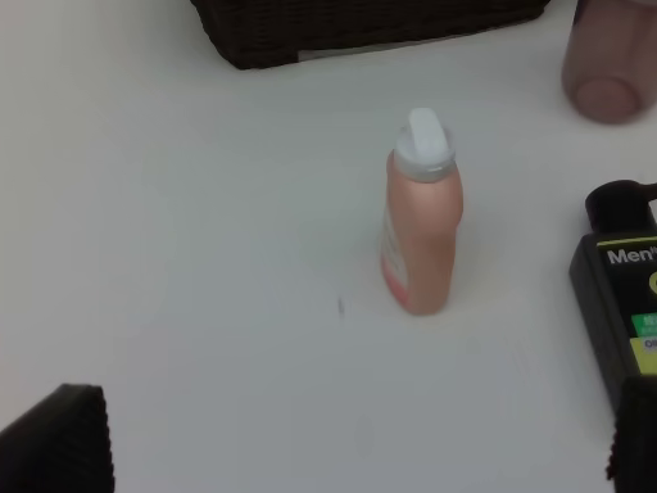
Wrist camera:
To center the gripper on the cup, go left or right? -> right
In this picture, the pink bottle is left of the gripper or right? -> right
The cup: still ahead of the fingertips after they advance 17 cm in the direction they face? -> yes
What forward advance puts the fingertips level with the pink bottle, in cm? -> roughly 22.3 cm
